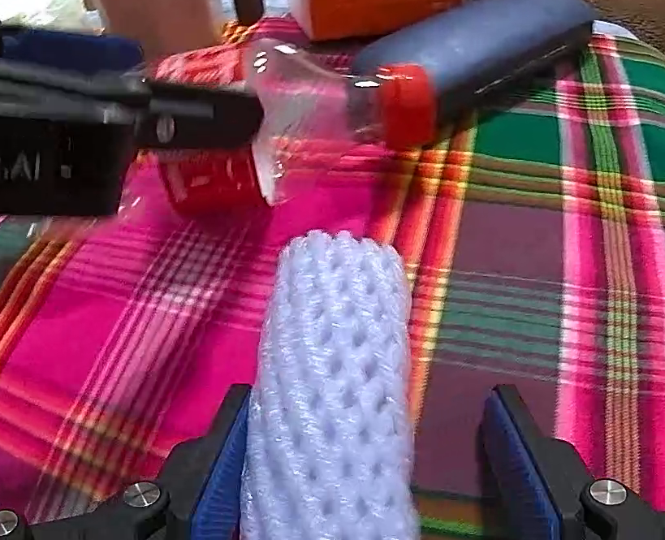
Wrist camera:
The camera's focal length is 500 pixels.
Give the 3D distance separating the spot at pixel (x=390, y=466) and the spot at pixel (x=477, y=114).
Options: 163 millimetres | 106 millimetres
163 millimetres
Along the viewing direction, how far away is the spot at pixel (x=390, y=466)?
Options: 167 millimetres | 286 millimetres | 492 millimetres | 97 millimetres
97 millimetres
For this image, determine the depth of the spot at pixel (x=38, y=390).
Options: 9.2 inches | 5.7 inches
5.7 inches
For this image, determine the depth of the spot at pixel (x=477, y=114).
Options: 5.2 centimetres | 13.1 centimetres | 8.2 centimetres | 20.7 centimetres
20.7 centimetres
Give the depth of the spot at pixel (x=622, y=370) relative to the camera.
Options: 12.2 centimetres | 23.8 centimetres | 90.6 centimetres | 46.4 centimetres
12.2 centimetres
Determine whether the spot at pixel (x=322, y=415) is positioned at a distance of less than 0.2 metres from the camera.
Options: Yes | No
Yes
